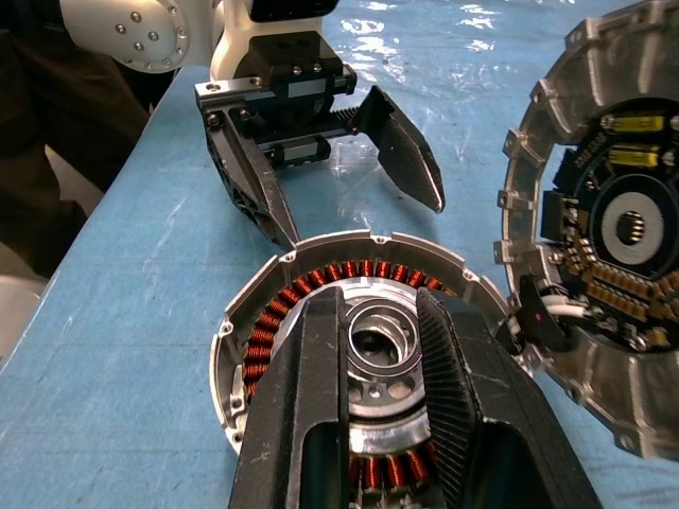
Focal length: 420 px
Seen from the camera, of point <177, 301> and point <394, 383> the further one is point <177, 301>.
Along the camera's viewing axis, point <273, 196> is 15.1 cm out.
Point <172, 331> lies at roughly 15.9 cm from the camera.
Of the two, point <602, 115> and point <284, 162>, the one nearest the camera is point <602, 115>.
The 3D distance between point <177, 301> and point <83, 456> comes to 6.1 cm.
